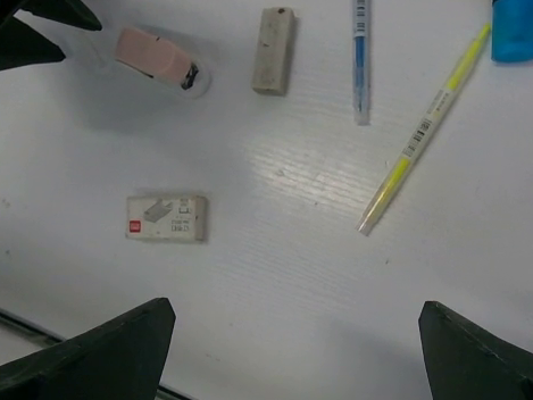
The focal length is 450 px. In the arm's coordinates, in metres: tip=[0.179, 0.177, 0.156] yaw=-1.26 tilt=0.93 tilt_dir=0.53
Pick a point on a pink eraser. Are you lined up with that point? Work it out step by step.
Pink eraser: at (148, 52)
Going straight down, the gripper lands at: (366, 288)
Error right in the picture ~ -0.133 m
Error up in the picture ~ 0.150 m
Picture right, in the arm's axes = (cos(yaw), sin(yaw)) = (cos(-1.26), sin(-1.26)) = (0.306, -0.952)
Picture up, in the arm's axes = (-sin(yaw), cos(yaw)) = (0.952, 0.306)
Move = error right * picture right + error up * picture up = -0.133 * (0.306, -0.952) + 0.150 * (0.952, 0.306) = (0.102, 0.173) m
Goal = tip + move = (0.179, 0.177) + (0.102, 0.173) = (0.281, 0.350) m
Length of the move = sqrt(0.102**2 + 0.173**2) = 0.201 m
Lined up (within 0.02 m)? 0.201 >= 0.02, so no
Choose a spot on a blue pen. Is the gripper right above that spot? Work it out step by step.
Blue pen: at (363, 17)
Going straight down, the gripper lands at: (366, 288)
Error right in the picture ~ 0.000 m
Error up in the picture ~ 0.170 m
Picture right, in the arm's axes = (cos(yaw), sin(yaw)) = (cos(-1.26), sin(-1.26)) = (0.306, -0.952)
Picture up, in the arm's axes = (-sin(yaw), cos(yaw)) = (0.952, 0.306)
Move = error right * picture right + error up * picture up = 0.000 * (0.306, -0.952) + 0.170 * (0.952, 0.306) = (0.162, 0.052) m
Goal = tip + move = (0.179, 0.177) + (0.162, 0.052) = (0.341, 0.229) m
Length of the move = sqrt(0.162**2 + 0.052**2) = 0.170 m
Lined up (within 0.02 m)? 0.170 >= 0.02, so no
